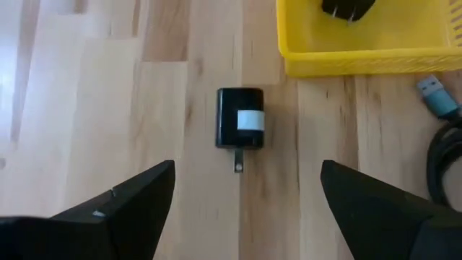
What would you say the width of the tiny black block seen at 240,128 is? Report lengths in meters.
0.031 meters.
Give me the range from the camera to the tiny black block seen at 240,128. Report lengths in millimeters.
151 millimeters.
